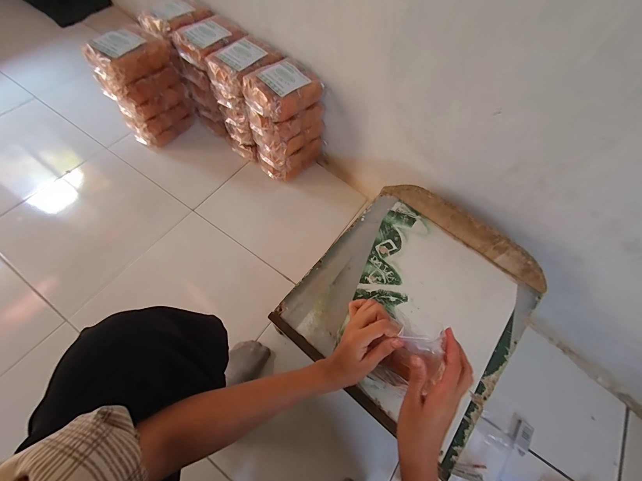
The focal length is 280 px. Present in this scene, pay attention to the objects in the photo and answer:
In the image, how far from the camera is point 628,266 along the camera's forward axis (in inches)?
19.30

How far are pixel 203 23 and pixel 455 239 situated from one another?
869 millimetres

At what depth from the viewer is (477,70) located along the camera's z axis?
1.470 feet

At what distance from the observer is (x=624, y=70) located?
0.344 metres

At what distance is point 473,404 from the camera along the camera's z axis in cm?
48.8

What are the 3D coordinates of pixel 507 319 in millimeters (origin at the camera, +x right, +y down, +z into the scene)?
(367, 156, 547)

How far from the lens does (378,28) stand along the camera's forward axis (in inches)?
20.69

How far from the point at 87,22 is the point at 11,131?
63.2 centimetres

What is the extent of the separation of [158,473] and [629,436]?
3.087ft

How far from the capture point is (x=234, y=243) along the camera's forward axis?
2.851 feet

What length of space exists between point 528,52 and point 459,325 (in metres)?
0.456

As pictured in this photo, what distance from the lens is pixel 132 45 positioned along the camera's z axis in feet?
2.335

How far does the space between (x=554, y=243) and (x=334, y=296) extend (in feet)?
1.472

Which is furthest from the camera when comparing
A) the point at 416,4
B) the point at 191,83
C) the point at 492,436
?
the point at 191,83

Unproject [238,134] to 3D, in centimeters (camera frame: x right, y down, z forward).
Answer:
(-26.5, -33.9, 89.0)

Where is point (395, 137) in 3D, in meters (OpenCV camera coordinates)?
(0.179, -0.247, 0.669)

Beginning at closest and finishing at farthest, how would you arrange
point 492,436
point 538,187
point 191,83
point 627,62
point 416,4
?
point 627,62 < point 416,4 < point 538,187 < point 492,436 < point 191,83

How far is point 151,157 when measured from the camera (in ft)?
3.311

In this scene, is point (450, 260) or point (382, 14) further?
point (450, 260)

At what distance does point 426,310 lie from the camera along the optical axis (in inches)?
21.96

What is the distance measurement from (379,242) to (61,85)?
1381mm

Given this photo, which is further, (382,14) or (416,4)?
(382,14)
